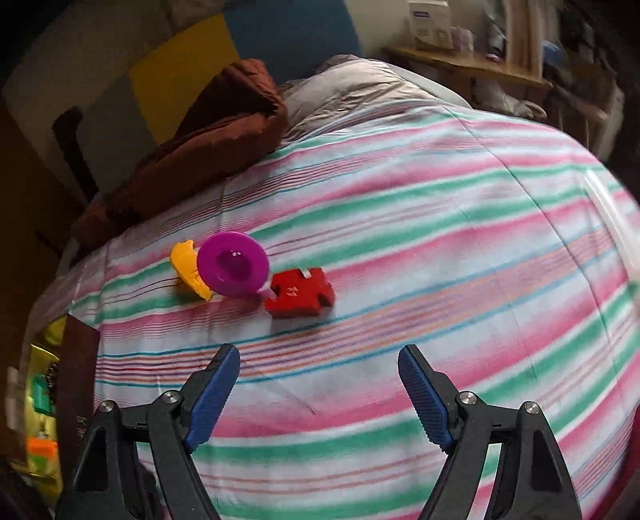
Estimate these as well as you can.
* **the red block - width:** 4 centimeters
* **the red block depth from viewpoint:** 17 centimeters
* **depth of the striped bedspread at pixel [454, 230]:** 18 centimeters
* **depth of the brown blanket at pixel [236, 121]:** 25 centimeters
